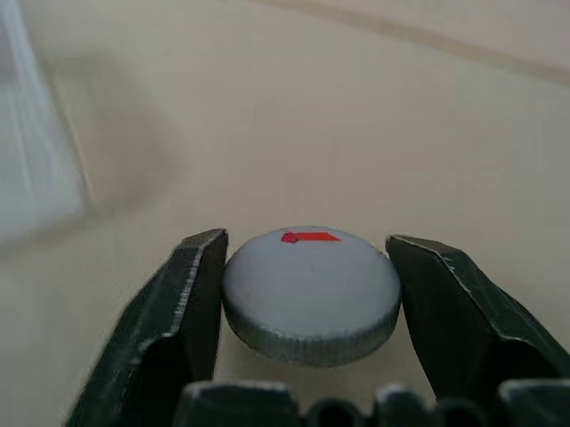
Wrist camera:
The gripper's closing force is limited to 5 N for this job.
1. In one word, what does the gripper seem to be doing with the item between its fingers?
Grasping
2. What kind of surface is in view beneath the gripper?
It is a plain, smooth, cream-coloured surface.
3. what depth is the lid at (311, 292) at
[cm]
8 centimeters
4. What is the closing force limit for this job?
The closing force limit is 5 N.
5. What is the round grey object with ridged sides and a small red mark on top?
A lid or cap
